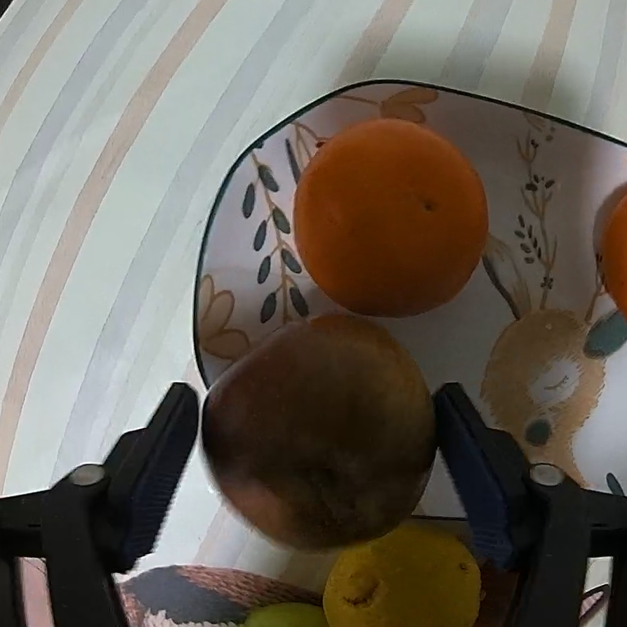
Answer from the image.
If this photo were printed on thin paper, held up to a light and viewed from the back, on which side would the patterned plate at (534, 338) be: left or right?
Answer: left
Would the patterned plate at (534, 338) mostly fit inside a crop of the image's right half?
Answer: yes
